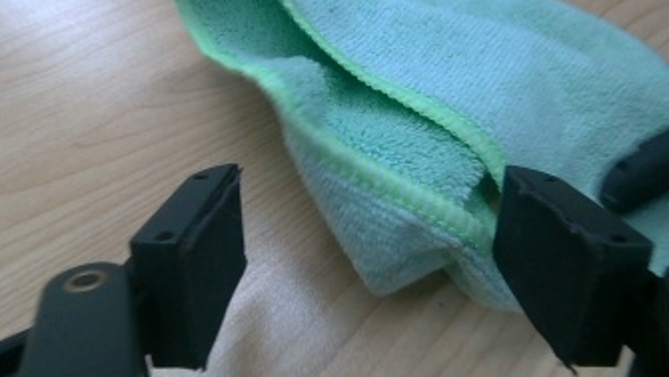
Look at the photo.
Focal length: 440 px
**Question:** I'm trying to tell which is farther from the camera, the surface at (546,352) or the surface at (144,154).
**Answer:** I'd go with the surface at (144,154).

**Question:** Tell me the distance from the viewpoint to the surface at (516,132). No need to be exact.
**Answer:** The depth is 13cm.

**Question:** Now find how far the surface at (48,114) is from the surface at (546,352). No need to be exact.
**Answer:** Close to 19cm.

**Question:** depth from camera for the surface at (48,114)
No need to be exact.
**Answer:** About 16cm from the camera.

